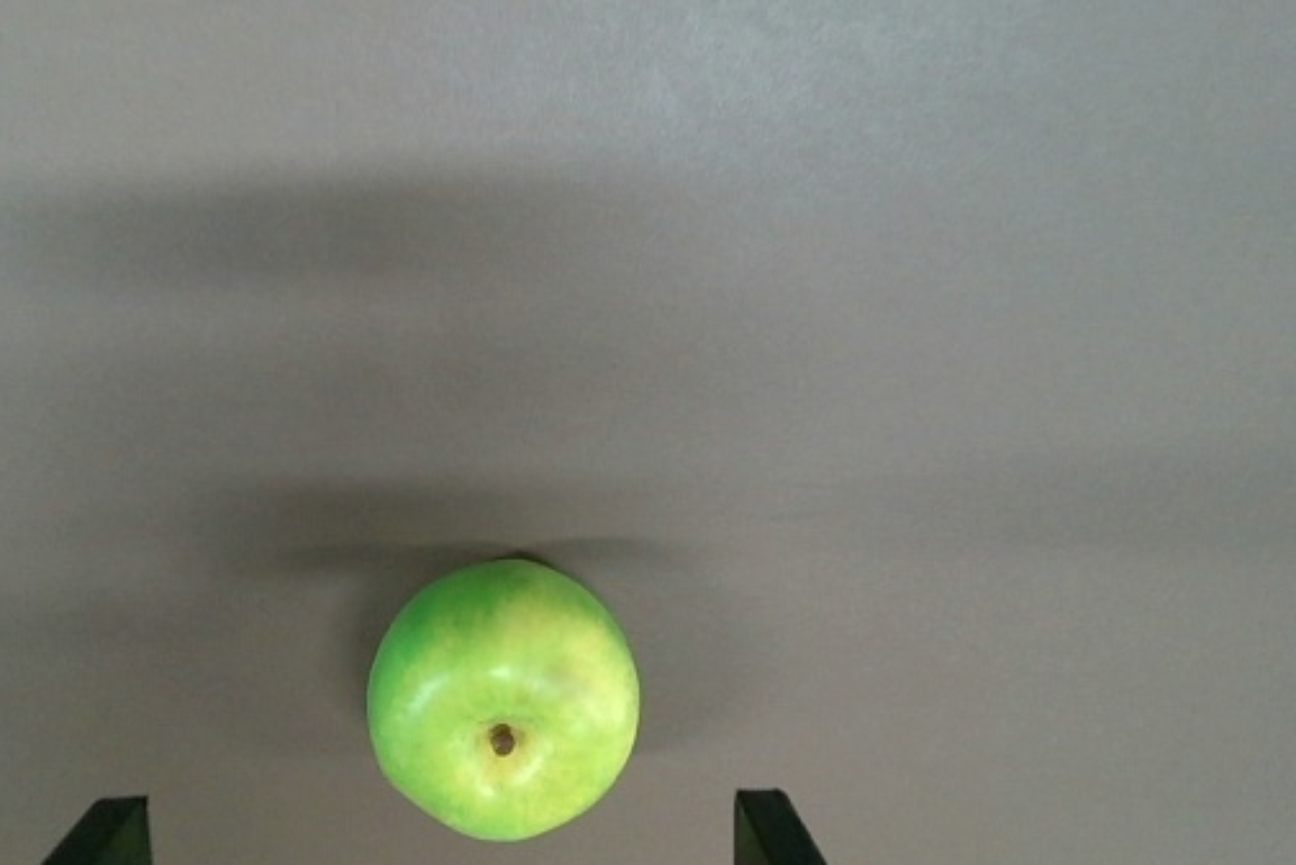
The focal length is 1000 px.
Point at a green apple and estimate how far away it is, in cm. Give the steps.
Pixel: (504, 702)
Opposite edges: (407, 603), (601, 798)
Apparent size = sqrt((601 - 407)**2 + (798 - 603)**2) = 275 px
Physical size ~ 7.8 cm
Depth = focal length * physical size / apparent size = 1000 * 7.8 / 275 = 28.4 cm
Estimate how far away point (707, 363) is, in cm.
30.7
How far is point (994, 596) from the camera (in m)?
0.327
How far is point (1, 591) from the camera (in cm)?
34.2
